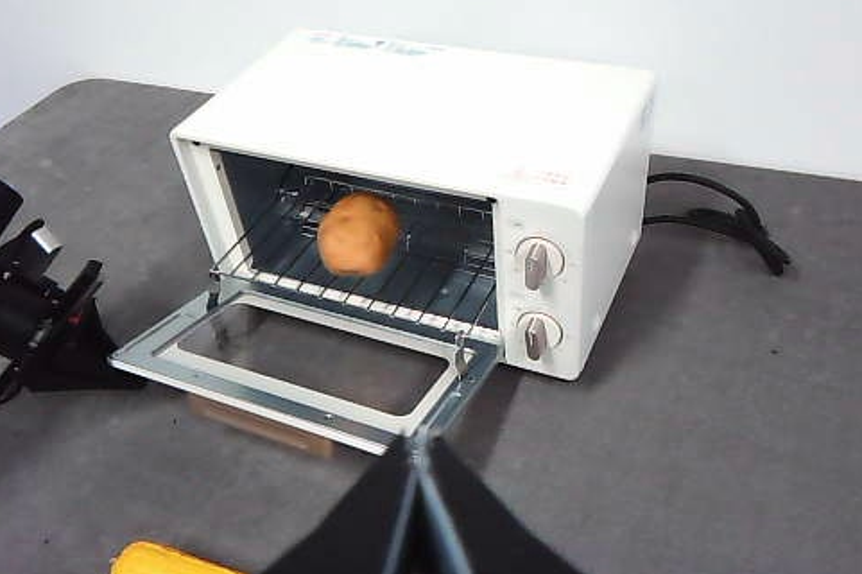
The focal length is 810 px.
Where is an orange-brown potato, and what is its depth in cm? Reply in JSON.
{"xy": [361, 226], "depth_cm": 67.3}
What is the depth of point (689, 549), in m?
0.58
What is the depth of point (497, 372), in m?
0.72
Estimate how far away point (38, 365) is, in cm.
66.5
